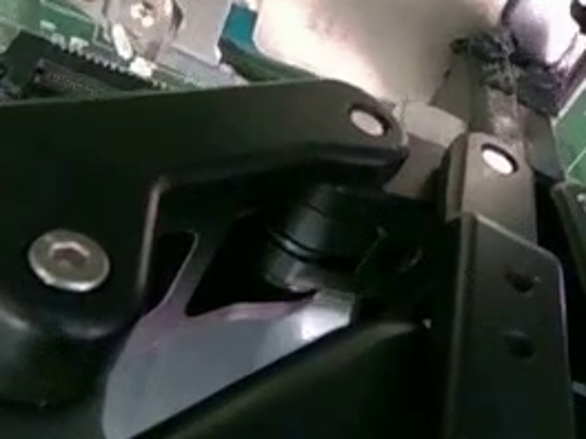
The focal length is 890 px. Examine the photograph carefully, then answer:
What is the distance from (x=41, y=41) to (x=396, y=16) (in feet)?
0.233

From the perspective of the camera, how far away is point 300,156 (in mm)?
100

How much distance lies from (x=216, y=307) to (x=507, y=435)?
0.049m

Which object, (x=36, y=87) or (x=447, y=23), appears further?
(x=36, y=87)

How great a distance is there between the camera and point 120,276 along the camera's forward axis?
0.076m

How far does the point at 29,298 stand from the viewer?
7.1 cm

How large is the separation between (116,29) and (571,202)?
91mm

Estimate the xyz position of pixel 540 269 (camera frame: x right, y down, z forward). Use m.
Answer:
(0.027, 0.005, 0.094)

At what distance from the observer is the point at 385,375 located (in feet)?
0.271

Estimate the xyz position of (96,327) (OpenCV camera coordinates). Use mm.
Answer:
(-15, 8, 72)

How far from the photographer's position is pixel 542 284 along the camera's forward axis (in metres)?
0.091

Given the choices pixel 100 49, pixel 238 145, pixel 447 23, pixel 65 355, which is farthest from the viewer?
pixel 100 49

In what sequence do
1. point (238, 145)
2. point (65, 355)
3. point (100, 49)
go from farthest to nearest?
point (100, 49) → point (238, 145) → point (65, 355)

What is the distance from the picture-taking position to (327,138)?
0.339 feet

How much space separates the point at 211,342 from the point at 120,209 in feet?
0.399

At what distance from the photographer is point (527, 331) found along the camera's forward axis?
8.3 centimetres

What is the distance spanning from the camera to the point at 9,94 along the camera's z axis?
171 millimetres

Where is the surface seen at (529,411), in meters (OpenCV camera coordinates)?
(0.020, 0.016, 0.074)

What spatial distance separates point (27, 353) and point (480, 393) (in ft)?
0.118

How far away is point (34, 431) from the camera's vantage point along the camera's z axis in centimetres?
7.3

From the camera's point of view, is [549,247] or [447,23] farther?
[447,23]

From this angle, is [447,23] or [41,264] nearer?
[41,264]
